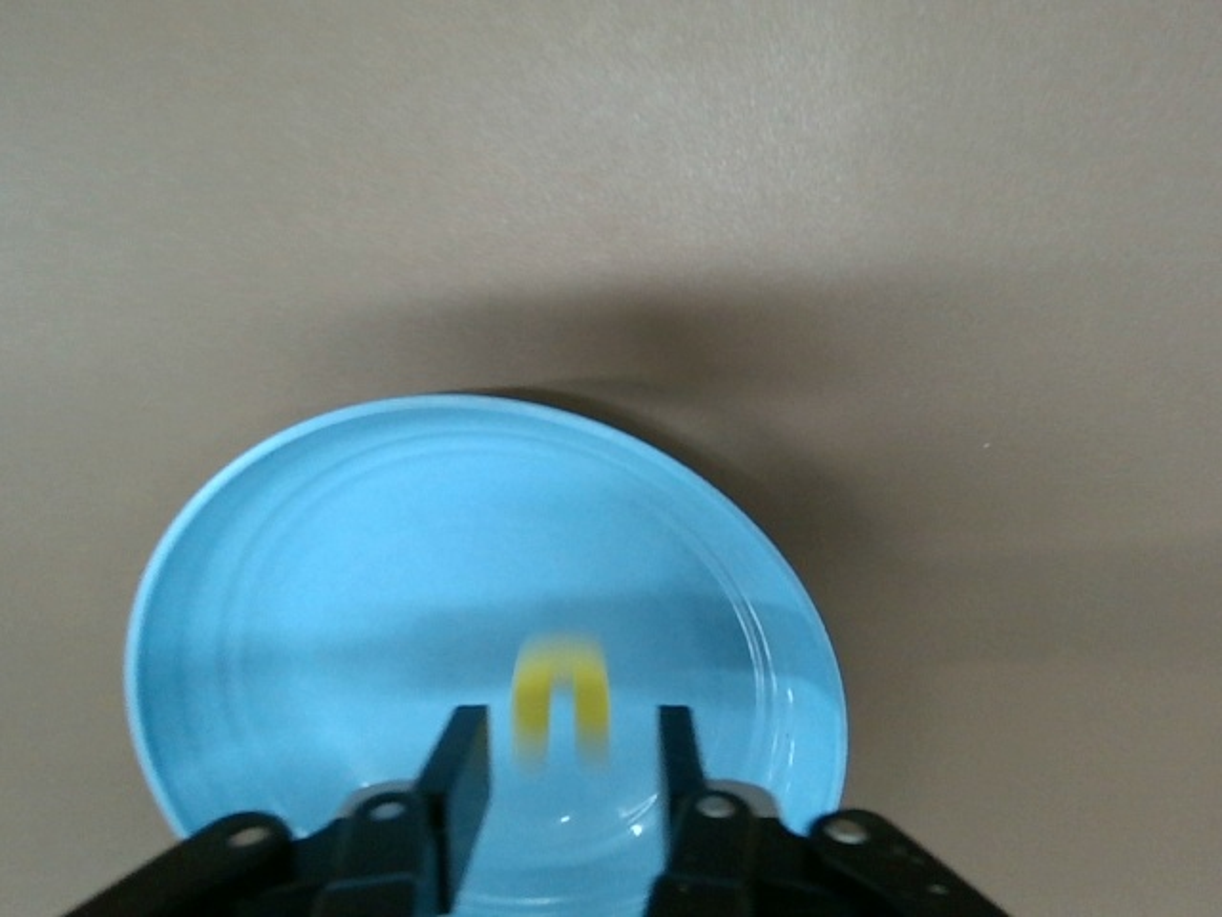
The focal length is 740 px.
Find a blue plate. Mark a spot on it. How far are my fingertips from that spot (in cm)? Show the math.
Where the fingertips would meet: pixel (570, 746), depth: about 16.4 cm
Blue plate: pixel (354, 583), depth: about 20.9 cm
Ahead = object depth - fingertip depth = 20.9 - 16.4 = 4.5 cm
Right of the fingertips: about -6.4 cm
Down from the fingertips: about -2.9 cm
Total distance = sqrt(ahead^2 + right^2 + down^2) = sqrt(4.5^2 + (-6.4)^2 + (-2.9)^2) = 8.3 cm
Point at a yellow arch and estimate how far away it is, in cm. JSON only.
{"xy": [554, 663], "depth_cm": 21.2}
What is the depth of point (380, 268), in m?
0.189
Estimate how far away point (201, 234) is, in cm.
18.9
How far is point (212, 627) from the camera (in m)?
0.207
